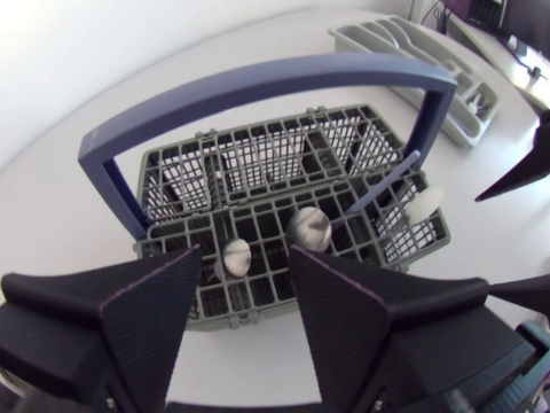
The straight-line distance between the white spoon at pixel (424,204) and the grey drawer tray at pixel (427,57) is 53.3 centimeters.
Judging by eye, the white spoon at pixel (424,204) is 15.6 centimeters from the camera.
The spot at (119,129) and the spot at (274,44) sit about 52.9 centimeters from each other.
Seen from the camera, the grey drawer tray at pixel (427,57) lies at a depth of 46.4 centimeters.
The depth of the spot at (419,145) is 16.8 centimeters.
A string stretched from the spot at (372,70) to the spot at (406,93) would measure 38.0 centimeters.
